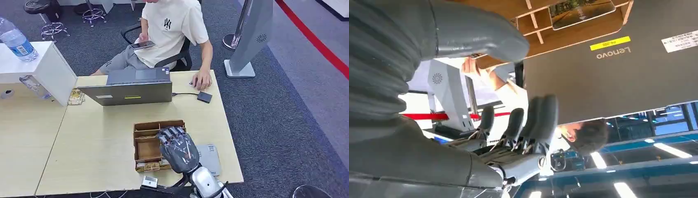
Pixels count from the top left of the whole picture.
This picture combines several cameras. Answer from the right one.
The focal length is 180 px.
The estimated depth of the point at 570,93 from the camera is 0.345 metres.
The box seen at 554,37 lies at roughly 0.222 metres from the camera.
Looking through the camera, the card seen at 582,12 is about 0.162 metres away.
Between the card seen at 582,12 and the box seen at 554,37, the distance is 0.062 metres.
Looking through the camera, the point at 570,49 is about 0.372 metres away.
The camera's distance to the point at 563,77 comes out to 0.360 metres.
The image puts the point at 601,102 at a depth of 0.320 metres.
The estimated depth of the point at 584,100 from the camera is 0.332 metres.
